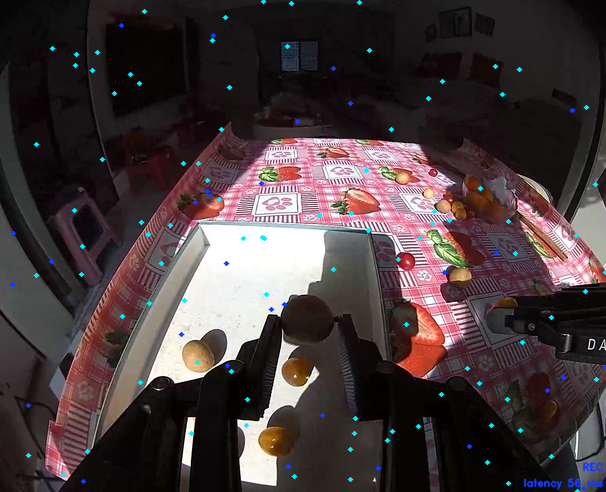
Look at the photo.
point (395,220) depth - 34.0 centimeters
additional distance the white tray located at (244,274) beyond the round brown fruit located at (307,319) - 14.8 centimeters
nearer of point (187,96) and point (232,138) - Point (232,138)
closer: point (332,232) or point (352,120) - Point (332,232)
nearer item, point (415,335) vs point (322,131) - Point (415,335)
